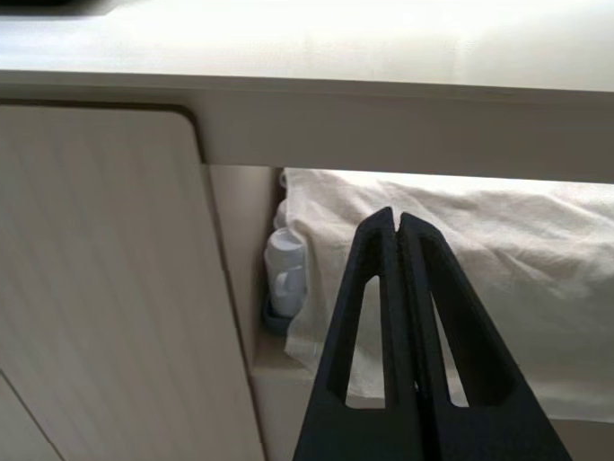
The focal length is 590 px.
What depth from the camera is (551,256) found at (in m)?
0.814

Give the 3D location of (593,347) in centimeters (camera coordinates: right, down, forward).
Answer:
(42.5, 17.2, 82.7)

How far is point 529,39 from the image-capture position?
23.61 inches

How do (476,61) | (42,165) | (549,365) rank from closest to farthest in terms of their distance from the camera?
(476,61) < (42,165) < (549,365)

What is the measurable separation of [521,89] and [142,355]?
25.24 inches

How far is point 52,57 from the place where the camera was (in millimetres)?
611

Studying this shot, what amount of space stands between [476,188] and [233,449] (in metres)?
0.617

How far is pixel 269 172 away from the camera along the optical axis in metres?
0.923

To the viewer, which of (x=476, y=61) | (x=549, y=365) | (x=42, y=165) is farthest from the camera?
(x=549, y=365)

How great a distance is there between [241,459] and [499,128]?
2.543 feet

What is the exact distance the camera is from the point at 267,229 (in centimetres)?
90.6

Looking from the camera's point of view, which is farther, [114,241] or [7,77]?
[114,241]

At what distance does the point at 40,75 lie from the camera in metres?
0.591

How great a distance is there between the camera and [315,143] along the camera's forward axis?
0.597 m

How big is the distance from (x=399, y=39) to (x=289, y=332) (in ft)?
1.560

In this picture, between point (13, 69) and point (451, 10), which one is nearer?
point (13, 69)

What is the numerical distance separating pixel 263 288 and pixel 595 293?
0.499m

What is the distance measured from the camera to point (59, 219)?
71.2cm

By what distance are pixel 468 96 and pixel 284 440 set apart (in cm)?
71.5

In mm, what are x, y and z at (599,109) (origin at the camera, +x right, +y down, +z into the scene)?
(269, -111, 522)

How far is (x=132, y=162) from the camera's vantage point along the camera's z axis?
637mm

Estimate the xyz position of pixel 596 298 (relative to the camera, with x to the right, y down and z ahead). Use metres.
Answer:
(0.415, 0.097, 0.804)
